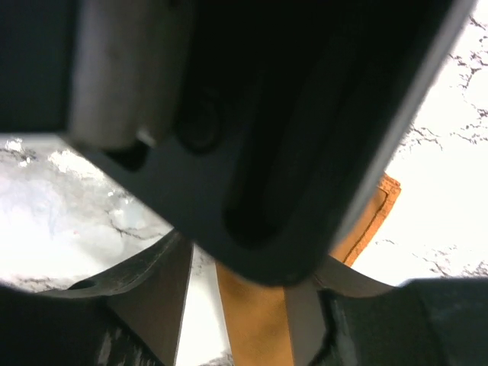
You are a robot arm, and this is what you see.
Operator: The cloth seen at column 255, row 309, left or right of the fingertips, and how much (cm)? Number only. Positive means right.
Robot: +1.1
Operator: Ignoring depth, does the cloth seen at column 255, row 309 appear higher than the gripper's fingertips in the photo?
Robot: no
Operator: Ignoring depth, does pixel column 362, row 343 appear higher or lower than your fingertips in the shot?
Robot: lower
